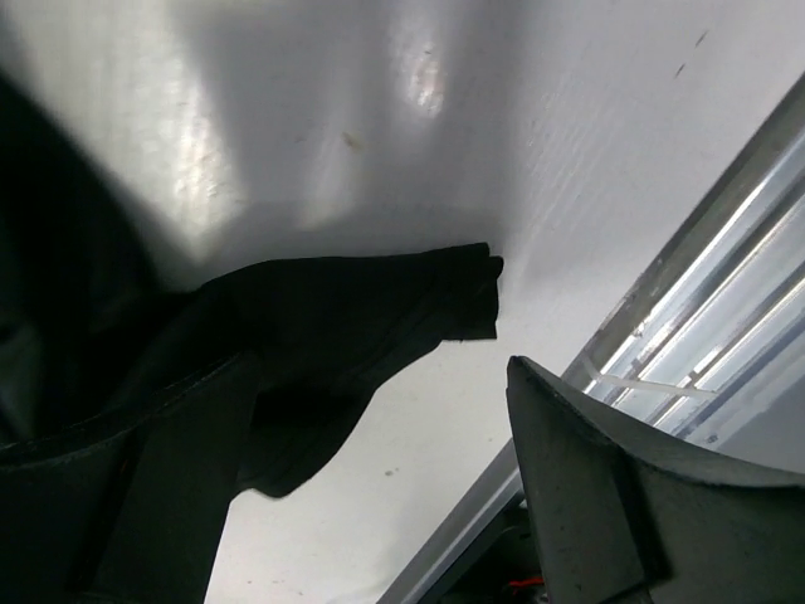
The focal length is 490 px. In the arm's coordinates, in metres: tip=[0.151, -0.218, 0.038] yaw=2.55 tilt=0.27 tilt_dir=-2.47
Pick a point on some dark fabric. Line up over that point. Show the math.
Dark fabric: pixel (152, 402)
Spot straight below the gripper: (378, 323)
Offset right in the image ≈ -0.048 m
Offset up in the image ≈ 0.026 m (measured parallel to the ground, though from here the point appears below the landing spot)
Image right, in the arm's axes = (cos(yaw), sin(yaw)) = (cos(2.55), sin(2.55)) = (-0.830, 0.558)
Image up, in the arm's axes = (-sin(yaw), cos(yaw)) = (-0.558, -0.830)
Move = offset right × image right + offset up × image up = -0.048 × (-0.830, 0.558) + 0.026 × (-0.558, -0.830) = (0.025, -0.048) m
Target = tip + move = (0.151, -0.218) + (0.025, -0.048) = (0.176, -0.266) m
Length of the move = √(0.025² + (-0.048)²) = 0.054 m
Lined up before moving (within 0.02 m)? 0.054 ≥ 0.02, so no
